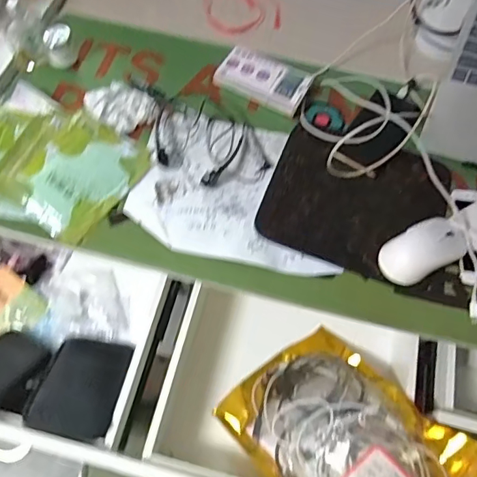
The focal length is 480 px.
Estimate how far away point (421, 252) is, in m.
0.59
